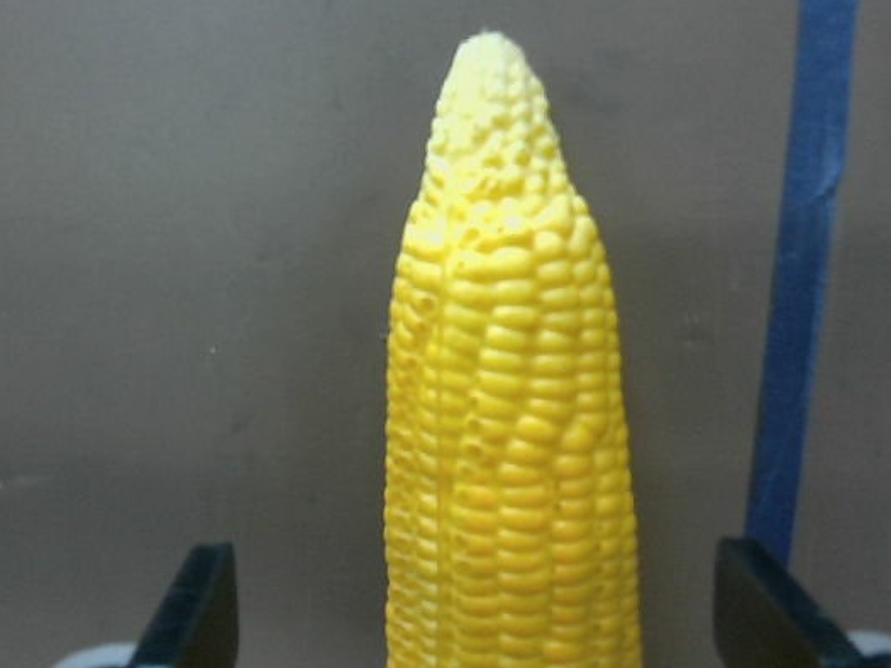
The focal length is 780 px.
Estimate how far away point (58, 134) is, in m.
0.186
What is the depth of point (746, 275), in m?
0.162
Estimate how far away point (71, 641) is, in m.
0.212
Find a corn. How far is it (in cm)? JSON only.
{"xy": [510, 524], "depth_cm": 13.3}
